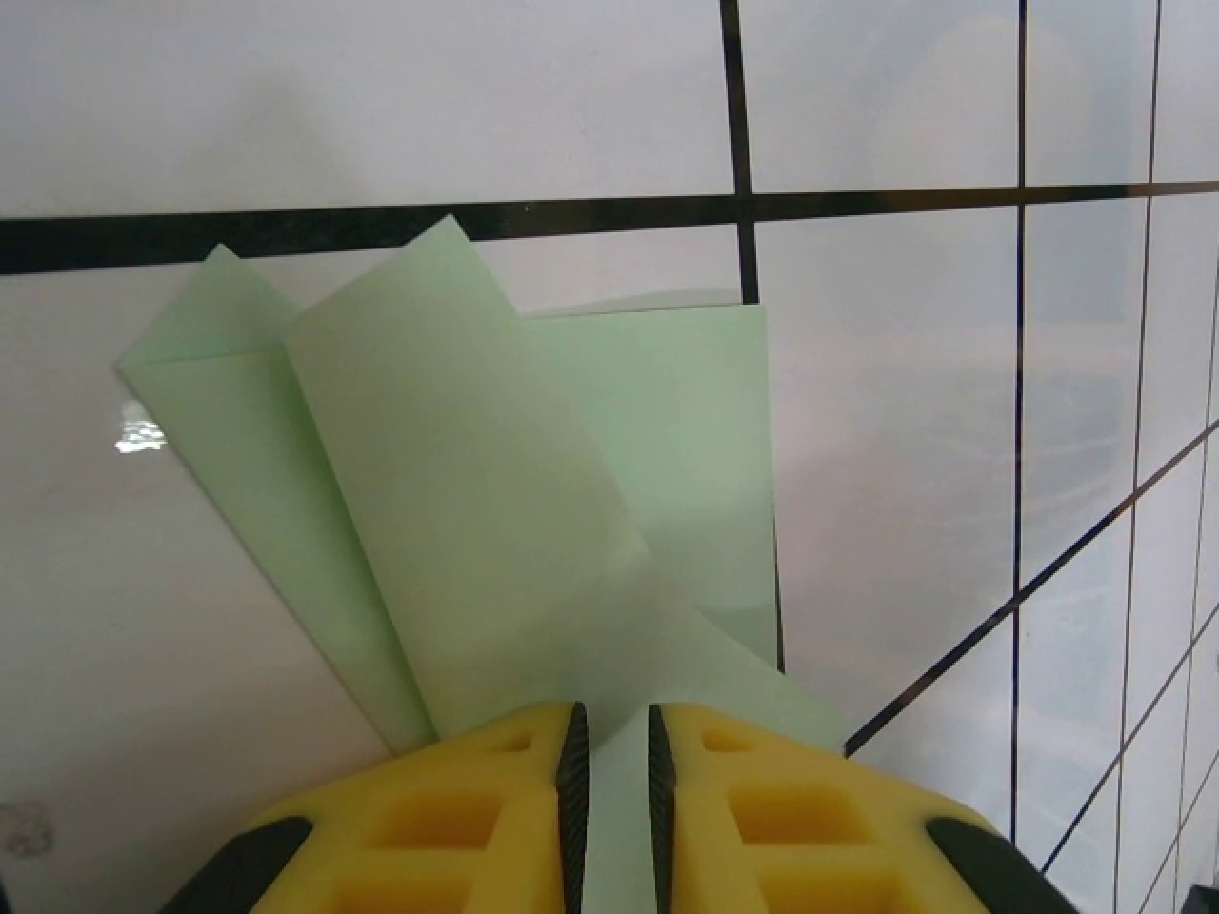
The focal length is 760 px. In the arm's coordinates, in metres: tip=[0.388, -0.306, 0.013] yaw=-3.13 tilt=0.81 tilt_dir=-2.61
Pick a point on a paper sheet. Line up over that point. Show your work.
Paper sheet: pixel (526, 595)
Spot straight below the gripper: (591, 722)
Offset right in the image ≈ -0.011 m
Offset up in the image ≈ 0.019 m
Image right, in the arm's axes = (cos(yaw), sin(yaw)) = (cos(-3.13), sin(-3.13)) = (-1.000, -0.012)
Image up, in the arm's axes = (-sin(yaw), cos(yaw)) = (0.012, -1.000)
Move = offset right × image right + offset up × image up = -0.011 × (-1.000, -0.012) + 0.019 × (0.012, -1.000) = (0.011, -0.019) m
Target = tip + move = (0.388, -0.306) + (0.011, -0.019) = (0.399, -0.325) m
Length of the move = √(0.011² + (-0.019)²) = 0.022 m
Lined up to begin with (within 0.02 m)? 0.022 ≥ 0.02, so no
